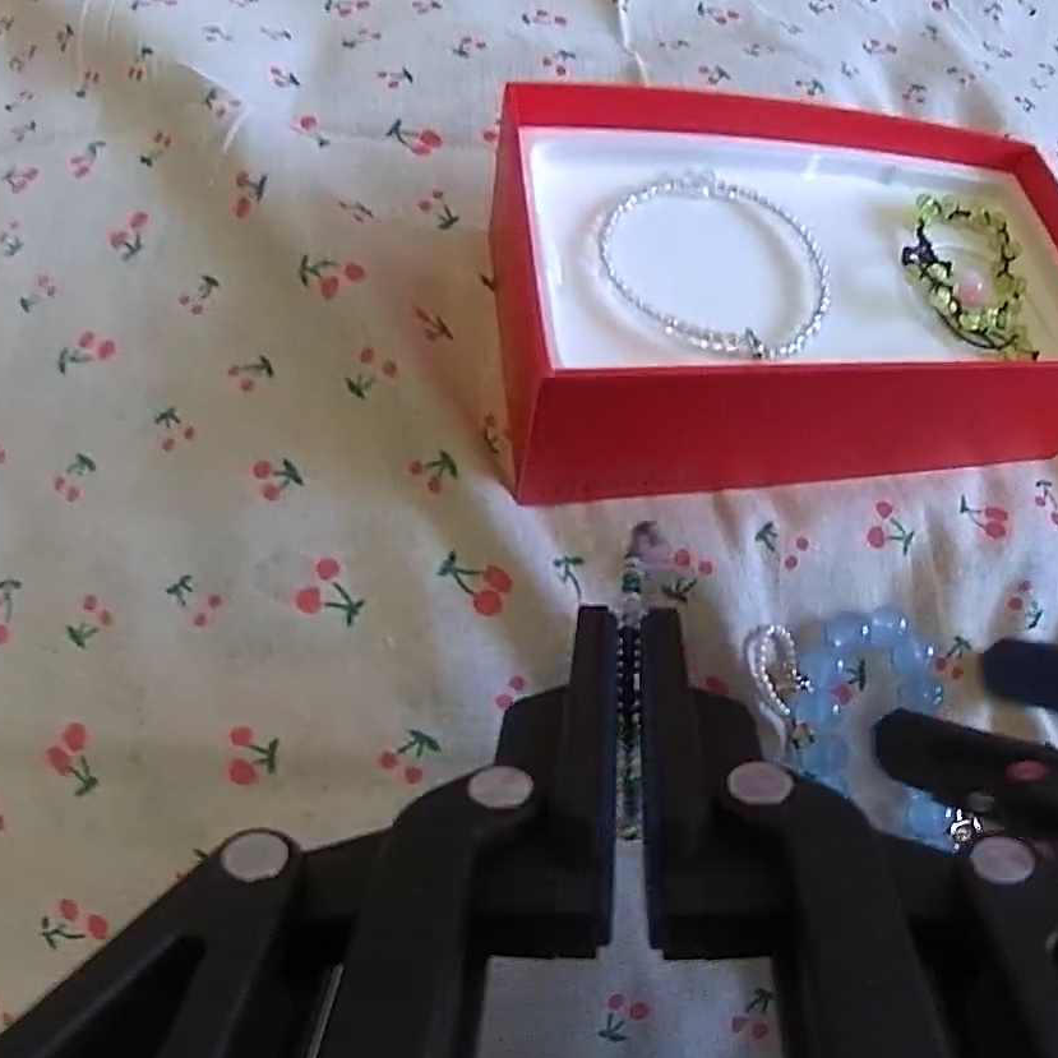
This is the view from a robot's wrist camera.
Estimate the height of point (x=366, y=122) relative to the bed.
0 mm.

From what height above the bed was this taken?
177 mm.

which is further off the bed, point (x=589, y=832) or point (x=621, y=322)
Point (x=589, y=832).

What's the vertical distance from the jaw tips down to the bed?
47 mm.

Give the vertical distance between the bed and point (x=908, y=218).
26 mm.

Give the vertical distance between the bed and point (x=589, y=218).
29 mm.

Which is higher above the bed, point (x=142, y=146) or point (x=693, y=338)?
Point (x=693, y=338).

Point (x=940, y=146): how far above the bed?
38 mm.

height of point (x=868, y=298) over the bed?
27 mm.

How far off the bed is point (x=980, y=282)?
27 mm.

